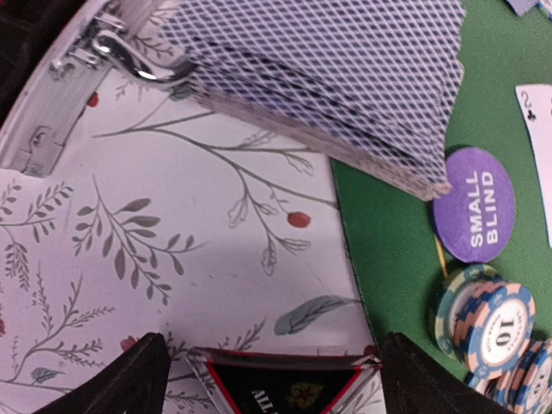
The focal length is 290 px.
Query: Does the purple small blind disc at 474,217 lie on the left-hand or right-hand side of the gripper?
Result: right
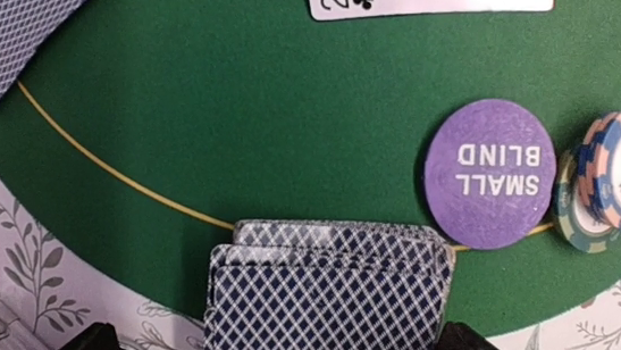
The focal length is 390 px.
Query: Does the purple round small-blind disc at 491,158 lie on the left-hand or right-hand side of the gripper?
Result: right
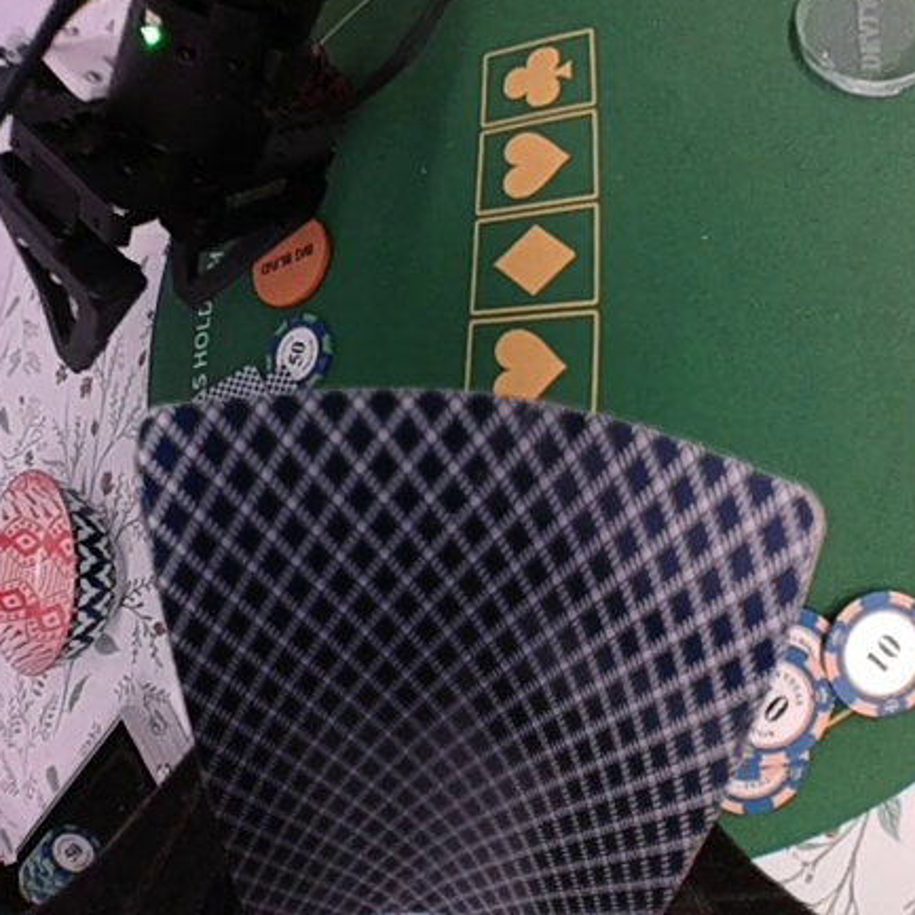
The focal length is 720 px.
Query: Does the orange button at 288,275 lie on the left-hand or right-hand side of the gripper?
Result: left
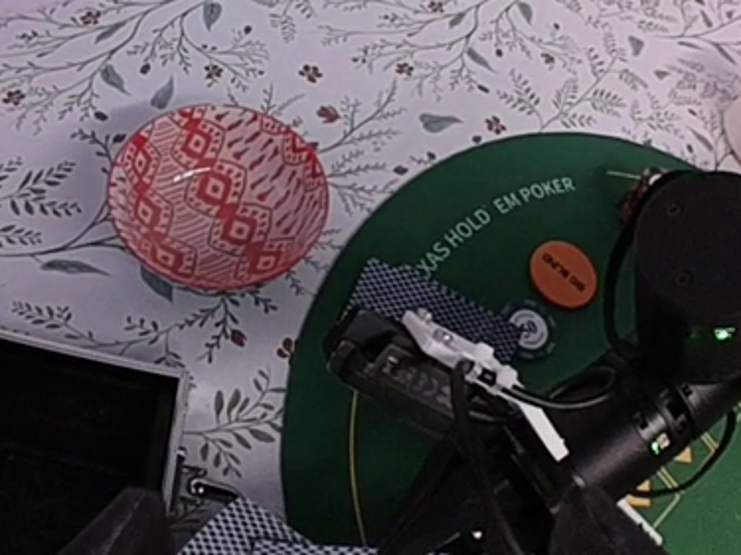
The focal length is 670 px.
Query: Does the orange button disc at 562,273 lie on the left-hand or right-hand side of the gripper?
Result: right
